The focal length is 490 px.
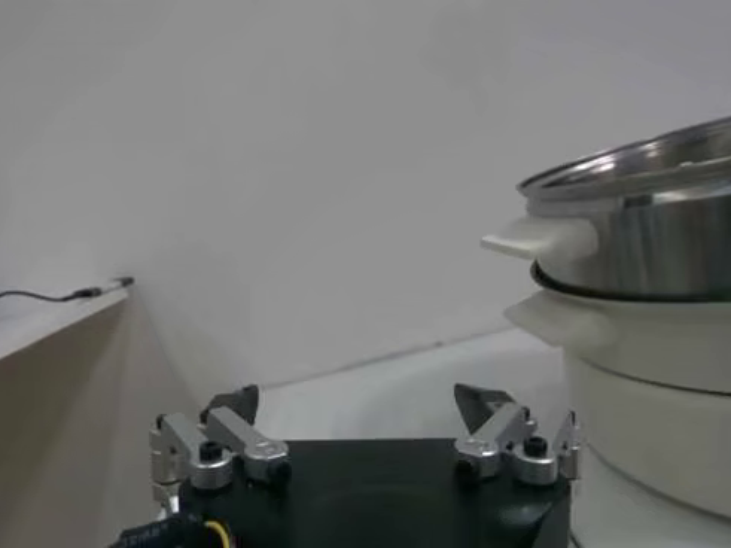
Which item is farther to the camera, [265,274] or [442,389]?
[265,274]

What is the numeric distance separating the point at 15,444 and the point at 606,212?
89.2cm

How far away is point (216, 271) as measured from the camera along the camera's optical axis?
693 millimetres

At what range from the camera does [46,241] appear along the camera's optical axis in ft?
2.239

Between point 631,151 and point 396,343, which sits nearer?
point 631,151

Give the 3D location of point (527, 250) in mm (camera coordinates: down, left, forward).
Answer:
(-14, -100, 311)

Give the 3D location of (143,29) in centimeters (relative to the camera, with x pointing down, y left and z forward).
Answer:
(-32.5, 29.6, 63.0)

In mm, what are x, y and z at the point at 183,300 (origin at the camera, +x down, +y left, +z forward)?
(38, 267, 700)

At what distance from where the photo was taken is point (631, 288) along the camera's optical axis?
0.292m

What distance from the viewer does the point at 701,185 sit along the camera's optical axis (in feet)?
0.819

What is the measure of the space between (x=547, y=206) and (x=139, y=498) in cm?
76.7

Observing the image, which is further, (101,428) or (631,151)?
(101,428)

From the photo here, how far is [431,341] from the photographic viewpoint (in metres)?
0.716

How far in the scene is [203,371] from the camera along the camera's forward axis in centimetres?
72.2

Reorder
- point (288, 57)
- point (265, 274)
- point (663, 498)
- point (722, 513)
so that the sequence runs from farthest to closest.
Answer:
point (265, 274) > point (288, 57) > point (663, 498) > point (722, 513)

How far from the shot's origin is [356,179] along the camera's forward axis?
0.670 metres

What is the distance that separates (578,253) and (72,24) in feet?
2.272

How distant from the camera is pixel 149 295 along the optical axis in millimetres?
698

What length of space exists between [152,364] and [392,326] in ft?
1.201

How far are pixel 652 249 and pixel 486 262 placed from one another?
16.52 inches

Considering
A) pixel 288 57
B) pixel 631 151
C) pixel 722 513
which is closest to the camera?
pixel 722 513

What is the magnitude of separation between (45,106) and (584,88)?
0.726 meters

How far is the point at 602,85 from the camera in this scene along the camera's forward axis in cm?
65.1
